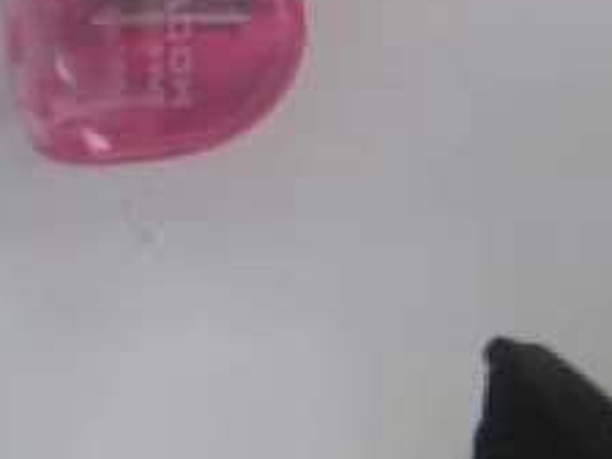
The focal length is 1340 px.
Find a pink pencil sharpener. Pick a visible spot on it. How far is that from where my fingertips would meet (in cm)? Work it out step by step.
Where the fingertips would meet: pixel (147, 442), depth ≈ 12.0 cm
Pink pencil sharpener: pixel (154, 9), depth ≈ 17.9 cm
Ahead = object depth − fingertip depth = 17.9 − 12.0 = 5.9 cm
Right of the fingertips ≈ 0.2 cm
Down from the fingertips ≈ -4.2 cm
Distance = √(ahead² + right² + down²) = √(5.9² + 0.2² + (-4.2)²) = 7.2 cm
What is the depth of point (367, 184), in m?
0.213
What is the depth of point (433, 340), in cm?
22.6
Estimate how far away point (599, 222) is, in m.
0.222
